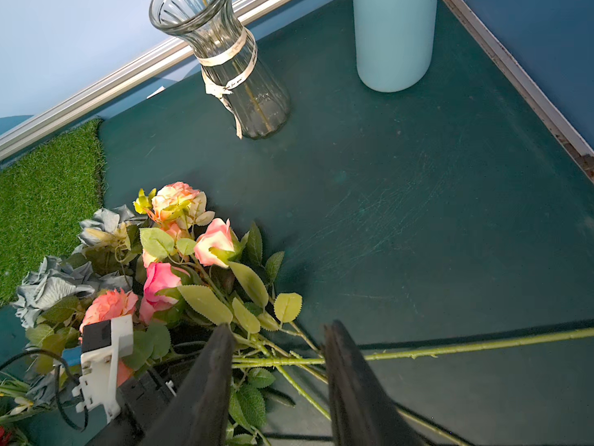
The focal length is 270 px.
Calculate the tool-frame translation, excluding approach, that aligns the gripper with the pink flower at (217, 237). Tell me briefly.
You'd move 8.1 cm left and 13.2 cm down.
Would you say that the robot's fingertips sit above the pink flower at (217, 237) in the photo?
No.
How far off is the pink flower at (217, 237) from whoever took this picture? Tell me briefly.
Roughly 36.9 cm from the viewpoint.
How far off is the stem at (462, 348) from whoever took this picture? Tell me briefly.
Roughly 27.6 cm from the viewpoint.
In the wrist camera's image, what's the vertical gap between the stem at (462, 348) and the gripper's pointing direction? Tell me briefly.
Looks like 17.0 cm down.
